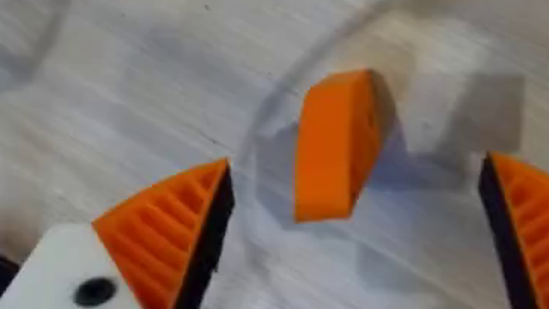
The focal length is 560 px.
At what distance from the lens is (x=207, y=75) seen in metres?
0.282

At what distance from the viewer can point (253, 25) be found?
10.57 inches

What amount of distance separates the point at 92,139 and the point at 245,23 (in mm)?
108

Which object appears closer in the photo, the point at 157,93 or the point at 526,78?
the point at 526,78

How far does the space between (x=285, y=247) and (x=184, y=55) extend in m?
0.111

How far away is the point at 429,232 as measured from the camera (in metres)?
0.269

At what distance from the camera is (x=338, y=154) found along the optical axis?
0.622 ft

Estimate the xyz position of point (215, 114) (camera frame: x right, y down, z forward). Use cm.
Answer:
(-2.9, -2.0, 28.7)

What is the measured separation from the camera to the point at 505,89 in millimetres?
241

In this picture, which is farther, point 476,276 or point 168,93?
point 168,93

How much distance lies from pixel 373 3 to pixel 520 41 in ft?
0.222

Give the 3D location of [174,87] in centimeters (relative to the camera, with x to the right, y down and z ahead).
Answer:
(-5.0, -3.4, 29.0)

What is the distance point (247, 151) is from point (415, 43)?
0.100 metres

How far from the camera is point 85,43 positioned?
0.298 m

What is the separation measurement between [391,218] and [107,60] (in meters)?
0.166

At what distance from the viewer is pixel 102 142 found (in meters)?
0.311

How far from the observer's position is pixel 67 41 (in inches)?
11.84

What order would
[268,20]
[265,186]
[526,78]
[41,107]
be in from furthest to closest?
1. [41,107]
2. [265,186]
3. [268,20]
4. [526,78]

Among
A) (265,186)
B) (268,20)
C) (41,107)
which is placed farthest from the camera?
(41,107)

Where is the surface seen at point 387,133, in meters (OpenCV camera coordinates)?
(0.054, -0.010, 0.263)

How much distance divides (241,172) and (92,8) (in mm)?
111

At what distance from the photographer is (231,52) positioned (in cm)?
27.5

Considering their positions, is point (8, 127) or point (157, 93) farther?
point (8, 127)
